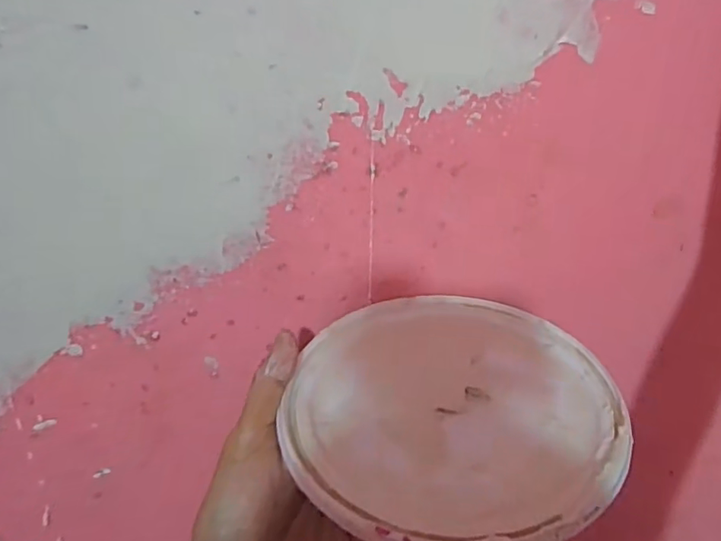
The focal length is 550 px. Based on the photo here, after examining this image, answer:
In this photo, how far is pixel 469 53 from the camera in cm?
30.4

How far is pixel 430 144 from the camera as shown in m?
0.328

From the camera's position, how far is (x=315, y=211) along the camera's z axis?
0.347 m

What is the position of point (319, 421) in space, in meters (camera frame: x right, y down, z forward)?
(-0.017, 0.074, 0.285)

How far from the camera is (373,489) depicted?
0.251 m

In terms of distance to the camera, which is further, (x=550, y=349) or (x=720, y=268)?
(x=720, y=268)

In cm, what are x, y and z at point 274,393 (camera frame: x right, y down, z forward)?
(-4.0, 6.0, 29.0)

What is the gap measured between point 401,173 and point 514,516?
199mm

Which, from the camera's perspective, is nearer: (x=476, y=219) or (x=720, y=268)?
(x=476, y=219)

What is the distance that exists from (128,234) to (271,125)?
108 millimetres

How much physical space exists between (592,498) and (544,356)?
10.0 cm

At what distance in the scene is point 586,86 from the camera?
1.030 feet

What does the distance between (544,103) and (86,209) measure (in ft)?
0.908

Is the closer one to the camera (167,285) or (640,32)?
(640,32)

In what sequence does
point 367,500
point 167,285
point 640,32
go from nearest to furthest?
point 367,500 < point 640,32 < point 167,285

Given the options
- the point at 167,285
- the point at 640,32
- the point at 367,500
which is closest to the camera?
the point at 367,500

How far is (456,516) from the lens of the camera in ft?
0.780

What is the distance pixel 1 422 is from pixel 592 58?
17.28 inches

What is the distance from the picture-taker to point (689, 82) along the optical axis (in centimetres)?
31.4

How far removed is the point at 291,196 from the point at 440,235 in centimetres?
9.8

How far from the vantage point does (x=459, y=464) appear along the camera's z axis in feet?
0.865

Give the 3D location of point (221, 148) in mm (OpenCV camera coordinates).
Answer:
(-76, -71, 329)

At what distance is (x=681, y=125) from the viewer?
1.072ft
